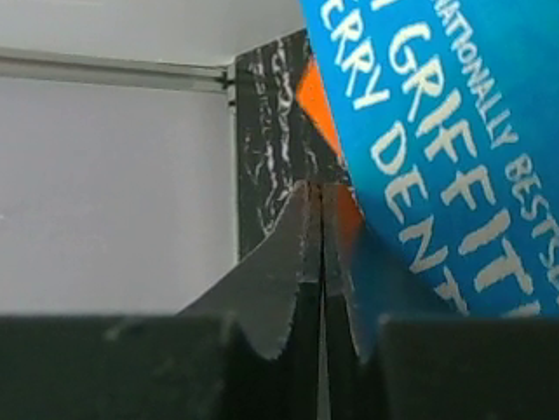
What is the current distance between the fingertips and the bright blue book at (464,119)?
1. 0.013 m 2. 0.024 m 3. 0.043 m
3.
